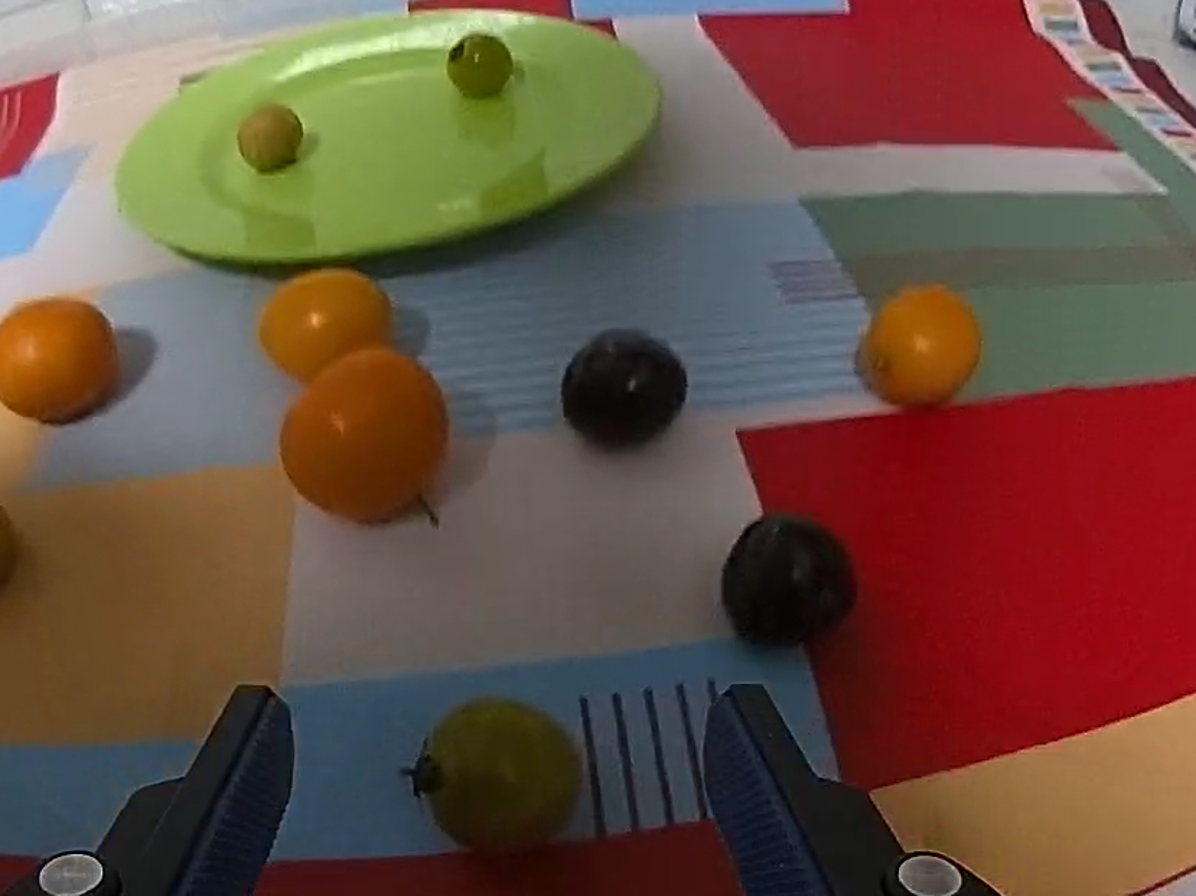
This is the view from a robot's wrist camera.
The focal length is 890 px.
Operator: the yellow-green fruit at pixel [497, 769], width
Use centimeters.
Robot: Around 2.8 centimeters.
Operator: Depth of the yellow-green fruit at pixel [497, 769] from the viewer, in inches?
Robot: Around 5.7 inches.
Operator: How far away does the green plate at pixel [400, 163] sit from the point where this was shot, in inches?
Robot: Around 12.8 inches.
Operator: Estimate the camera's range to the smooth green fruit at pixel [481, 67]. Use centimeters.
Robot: Around 34.5 centimeters.
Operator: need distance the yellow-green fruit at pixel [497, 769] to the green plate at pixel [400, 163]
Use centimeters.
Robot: Around 24.9 centimeters.
